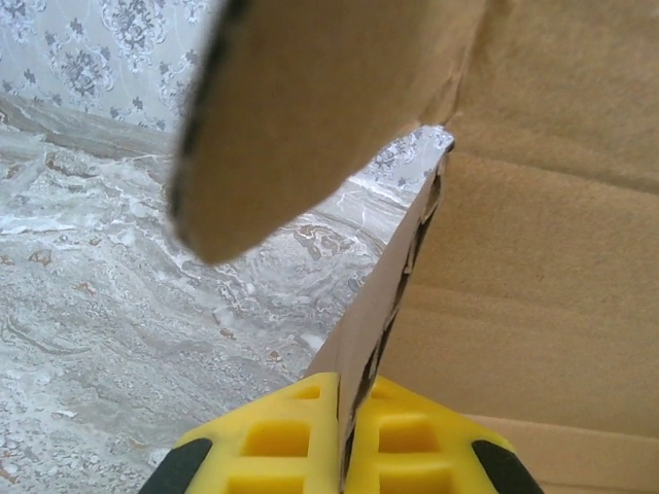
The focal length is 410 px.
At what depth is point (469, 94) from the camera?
0.238 ft

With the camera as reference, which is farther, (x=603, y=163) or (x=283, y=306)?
(x=283, y=306)

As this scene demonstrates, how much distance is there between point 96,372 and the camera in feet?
0.723

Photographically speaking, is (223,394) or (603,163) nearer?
(603,163)

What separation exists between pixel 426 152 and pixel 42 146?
396 millimetres

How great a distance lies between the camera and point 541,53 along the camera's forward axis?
2.73 inches

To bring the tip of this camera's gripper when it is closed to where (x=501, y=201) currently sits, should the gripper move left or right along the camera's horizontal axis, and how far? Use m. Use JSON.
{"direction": "right", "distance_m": 0.034}

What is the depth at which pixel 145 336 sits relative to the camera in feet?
0.806

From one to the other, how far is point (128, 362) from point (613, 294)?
0.768 feet

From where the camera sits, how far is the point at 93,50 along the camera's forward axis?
42.0 centimetres

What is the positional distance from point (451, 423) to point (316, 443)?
0.023 m

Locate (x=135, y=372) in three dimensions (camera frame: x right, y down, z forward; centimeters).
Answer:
(-11.2, 7.0, 22.6)

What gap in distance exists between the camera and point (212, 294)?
28.4 centimetres

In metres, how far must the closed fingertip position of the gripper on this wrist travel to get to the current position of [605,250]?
0.073

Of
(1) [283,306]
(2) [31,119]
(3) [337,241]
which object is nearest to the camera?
(1) [283,306]

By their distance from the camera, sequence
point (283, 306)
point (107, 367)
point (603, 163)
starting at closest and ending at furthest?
point (603, 163), point (107, 367), point (283, 306)

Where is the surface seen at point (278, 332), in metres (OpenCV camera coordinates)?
(-0.038, 0.058, 0.273)

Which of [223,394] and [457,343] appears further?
[223,394]

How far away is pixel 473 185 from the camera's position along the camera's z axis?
0.083m

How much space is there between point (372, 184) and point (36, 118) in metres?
0.355

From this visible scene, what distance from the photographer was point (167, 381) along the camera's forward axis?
22.7 cm

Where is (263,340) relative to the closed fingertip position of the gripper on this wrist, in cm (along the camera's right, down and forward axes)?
(-4.8, 2.6, 17.2)

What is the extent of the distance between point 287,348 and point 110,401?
10.4cm

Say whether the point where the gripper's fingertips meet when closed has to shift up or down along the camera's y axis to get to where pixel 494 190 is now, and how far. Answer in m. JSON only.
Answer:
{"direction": "up", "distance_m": 0.047}

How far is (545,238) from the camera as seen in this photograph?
9.3 centimetres

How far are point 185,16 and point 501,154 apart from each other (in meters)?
0.423

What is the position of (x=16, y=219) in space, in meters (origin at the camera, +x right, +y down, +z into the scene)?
(-0.232, -0.020, 0.292)
